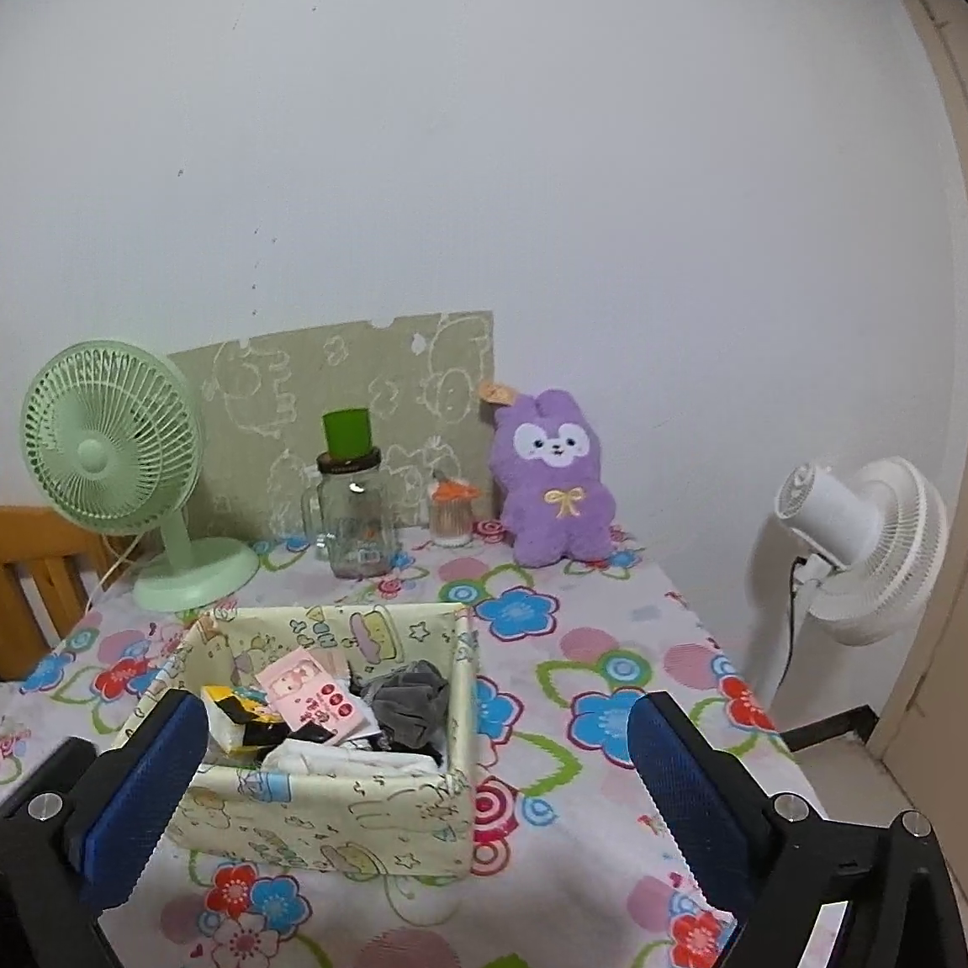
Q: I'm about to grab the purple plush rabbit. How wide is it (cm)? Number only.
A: 13.3
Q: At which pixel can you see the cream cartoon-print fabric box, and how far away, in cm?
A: (329, 823), 23.4 cm
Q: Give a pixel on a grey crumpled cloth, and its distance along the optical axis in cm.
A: (409, 701), 29.8 cm
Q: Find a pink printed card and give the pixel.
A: (312, 689)
